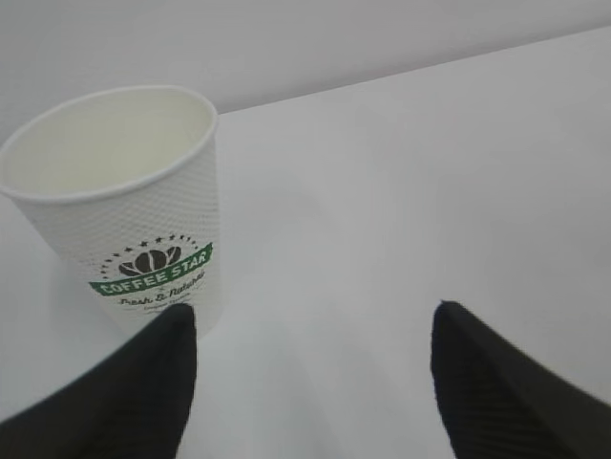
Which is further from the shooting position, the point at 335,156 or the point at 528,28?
the point at 528,28

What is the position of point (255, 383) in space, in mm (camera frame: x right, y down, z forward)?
(-29, 90, 253)

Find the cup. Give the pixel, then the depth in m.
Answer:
[124,209], 0.196 m

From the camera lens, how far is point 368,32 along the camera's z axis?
0.55 meters

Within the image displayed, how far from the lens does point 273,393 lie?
249 millimetres

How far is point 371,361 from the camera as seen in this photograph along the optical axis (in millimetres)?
267

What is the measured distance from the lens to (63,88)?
453 mm

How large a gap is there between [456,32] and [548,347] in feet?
1.47

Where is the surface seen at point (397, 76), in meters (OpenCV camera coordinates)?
(0.107, -0.170, 0.572)

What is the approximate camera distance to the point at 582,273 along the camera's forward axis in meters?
0.33

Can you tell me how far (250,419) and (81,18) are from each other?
0.37 metres

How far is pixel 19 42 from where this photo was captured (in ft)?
1.35

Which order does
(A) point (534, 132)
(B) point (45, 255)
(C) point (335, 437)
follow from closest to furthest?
(C) point (335, 437)
(B) point (45, 255)
(A) point (534, 132)

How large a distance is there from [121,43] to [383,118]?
0.26 metres

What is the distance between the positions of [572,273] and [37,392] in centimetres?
34.3

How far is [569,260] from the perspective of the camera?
0.34m

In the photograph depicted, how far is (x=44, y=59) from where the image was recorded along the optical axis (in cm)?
43.0

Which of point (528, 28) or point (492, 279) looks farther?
point (528, 28)
